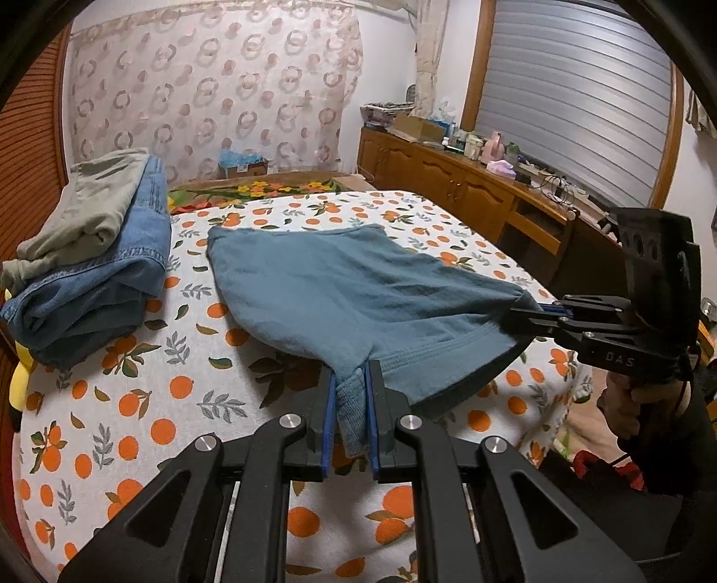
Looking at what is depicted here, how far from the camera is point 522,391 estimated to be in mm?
205

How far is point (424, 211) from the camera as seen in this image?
48.1cm

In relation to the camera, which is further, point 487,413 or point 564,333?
point 487,413

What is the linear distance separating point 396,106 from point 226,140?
1269 millimetres

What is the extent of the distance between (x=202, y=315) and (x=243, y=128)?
6.376 feet

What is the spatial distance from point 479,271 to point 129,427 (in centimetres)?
41.7

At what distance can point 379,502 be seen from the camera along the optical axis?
134mm

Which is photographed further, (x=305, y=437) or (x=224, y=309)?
(x=224, y=309)

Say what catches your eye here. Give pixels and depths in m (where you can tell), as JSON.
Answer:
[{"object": "teal pants", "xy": [340, 296]}, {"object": "orange-printed bedsheet", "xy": [134, 404], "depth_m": 0.149}]

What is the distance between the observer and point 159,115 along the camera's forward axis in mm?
1220

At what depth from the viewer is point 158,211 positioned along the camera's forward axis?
22.1 cm

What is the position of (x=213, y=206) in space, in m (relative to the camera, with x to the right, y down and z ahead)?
(-0.564, -0.390, 0.993)

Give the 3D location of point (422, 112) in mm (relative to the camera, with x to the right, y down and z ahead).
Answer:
(544, -1418, 1682)

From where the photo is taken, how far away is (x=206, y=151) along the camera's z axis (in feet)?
5.135

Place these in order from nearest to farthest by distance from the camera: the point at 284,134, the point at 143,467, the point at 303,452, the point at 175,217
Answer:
1. the point at 303,452
2. the point at 143,467
3. the point at 175,217
4. the point at 284,134

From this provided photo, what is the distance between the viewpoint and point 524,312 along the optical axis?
150 mm

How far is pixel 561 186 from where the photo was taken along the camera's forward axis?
1.104 meters

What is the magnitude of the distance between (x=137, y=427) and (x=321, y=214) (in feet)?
1.197
